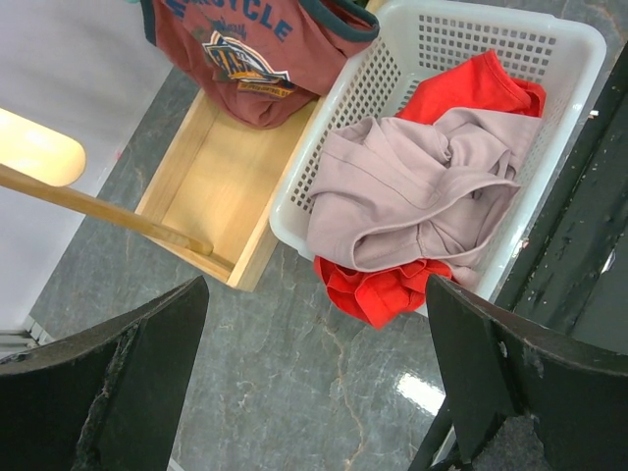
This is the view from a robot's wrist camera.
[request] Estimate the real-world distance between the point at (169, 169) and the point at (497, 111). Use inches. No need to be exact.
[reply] 20
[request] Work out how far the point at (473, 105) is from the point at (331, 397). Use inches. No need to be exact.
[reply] 16
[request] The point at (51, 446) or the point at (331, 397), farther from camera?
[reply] point at (331, 397)
